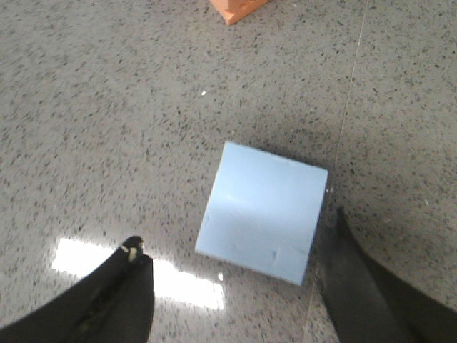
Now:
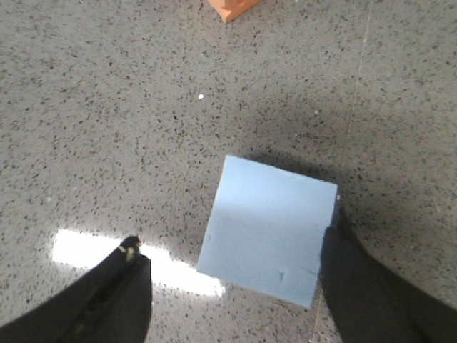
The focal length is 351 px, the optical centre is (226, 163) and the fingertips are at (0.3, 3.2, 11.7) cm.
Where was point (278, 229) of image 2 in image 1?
[272, 210]
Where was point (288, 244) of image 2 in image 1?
[281, 225]
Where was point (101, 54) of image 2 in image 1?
[111, 52]
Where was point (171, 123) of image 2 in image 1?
[175, 117]
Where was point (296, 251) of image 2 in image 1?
[289, 231]
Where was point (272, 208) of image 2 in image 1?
[267, 191]
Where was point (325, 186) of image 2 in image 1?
[317, 172]
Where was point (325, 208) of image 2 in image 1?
[317, 192]
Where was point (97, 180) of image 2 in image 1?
[104, 170]
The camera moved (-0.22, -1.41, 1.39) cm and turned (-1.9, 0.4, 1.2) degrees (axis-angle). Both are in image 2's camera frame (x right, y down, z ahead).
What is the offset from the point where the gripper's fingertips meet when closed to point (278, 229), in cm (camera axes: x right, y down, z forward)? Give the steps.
Match in image 1: (272, 210)
Lens distortion: small
Without the rotation = (272, 210) rotated by (1.9, -0.4, -1.2) degrees = (270, 197)
Disparity in y = 197 - 229 = -32 px
Pixels from centre = 197 - 163 = 34 px
Depth = (focal length · move down - pixels from centre · move ahead) / disparity = (351 · (-1.41) - 34 · 1.39) / (-32) = (-494.91 - 47.26) / (-32) = -542.17 / (-32) = 16.9 cm
Right of the camera = (x - centre x) · depth / focal length = (278 - 226) · 16.9 / 351 = 2.5 cm
Down from the camera = (y - centre y) · depth / focal length = (229 - 163) · 16.9 / 351 = 3.2 cm
From the fingertips = (right, down, depth) - fingertips = (2.5, 3.2, 16.9) - (0.3, 3.2, 11.7) = (2.2, 0.0, 5.2) cm
Would closing now pinch that exact spot? no
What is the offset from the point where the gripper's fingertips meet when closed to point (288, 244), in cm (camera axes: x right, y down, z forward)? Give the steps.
Match in image 1: (281, 225)
Lens distortion: small
Without the rotation = (281, 225) rotated by (1.9, -0.4, -1.2) degrees = (279, 212)
Disparity in y = 212 - 244 = -32 px
Pixels from centre = 212 - 163 = 49 px
Depth = (focal length · move down - pixels from centre · move ahead) / disparity = (351 · (-1.41) - 49 · 1.39) / (-32) = (-494.91 - 68.11) / (-32) = -563.02 / (-32) = 17.6 cm
Right of the camera = (x - centre x) · depth / focal length = (288 - 226) · 17.6 / 351 = 3.1 cm
Down from the camera = (y - centre y) · depth / focal length = (244 - 163) · 17.6 / 351 = 4.1 cm
From the fingertips = (right, down, depth) - fingertips = (3.1, 4.1, 17.6) - (0.3, 3.2, 11.7) = (2.8, 0.9, 5.9) cm
Would closing now pinch that exact spot? no
